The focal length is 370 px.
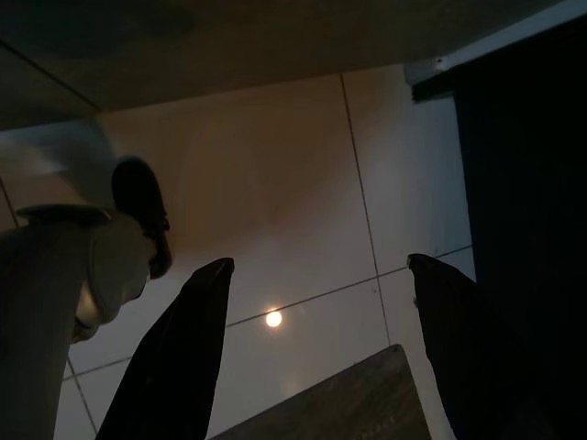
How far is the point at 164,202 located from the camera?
1.946 feet

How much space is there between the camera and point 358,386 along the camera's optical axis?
75.0 centimetres

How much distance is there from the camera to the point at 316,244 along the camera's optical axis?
2.260 feet

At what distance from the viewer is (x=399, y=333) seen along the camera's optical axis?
764 mm

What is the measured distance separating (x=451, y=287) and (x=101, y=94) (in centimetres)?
47.1

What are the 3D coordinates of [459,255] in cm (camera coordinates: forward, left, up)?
(77.9, -35.2, -8.3)

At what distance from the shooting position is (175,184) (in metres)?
0.593

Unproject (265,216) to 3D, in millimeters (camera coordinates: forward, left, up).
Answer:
(653, 49, -1)

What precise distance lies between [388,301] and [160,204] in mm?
476

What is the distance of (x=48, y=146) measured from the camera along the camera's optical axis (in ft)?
1.748

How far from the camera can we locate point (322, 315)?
0.710 m

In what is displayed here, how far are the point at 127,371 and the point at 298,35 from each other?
38.4 centimetres

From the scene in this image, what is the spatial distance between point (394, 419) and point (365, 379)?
0.411ft

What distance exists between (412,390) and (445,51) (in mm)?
676

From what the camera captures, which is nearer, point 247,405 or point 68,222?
point 68,222

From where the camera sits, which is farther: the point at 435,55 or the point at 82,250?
the point at 435,55

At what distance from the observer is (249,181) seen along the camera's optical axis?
63.4 cm

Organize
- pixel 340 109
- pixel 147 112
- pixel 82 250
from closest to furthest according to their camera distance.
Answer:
pixel 82 250, pixel 147 112, pixel 340 109

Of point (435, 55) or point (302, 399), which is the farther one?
point (302, 399)

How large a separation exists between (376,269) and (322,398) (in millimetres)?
277

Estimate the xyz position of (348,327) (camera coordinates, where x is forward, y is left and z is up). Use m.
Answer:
(0.729, -0.109, -0.221)

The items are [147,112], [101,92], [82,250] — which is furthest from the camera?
[147,112]

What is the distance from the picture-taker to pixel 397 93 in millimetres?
706
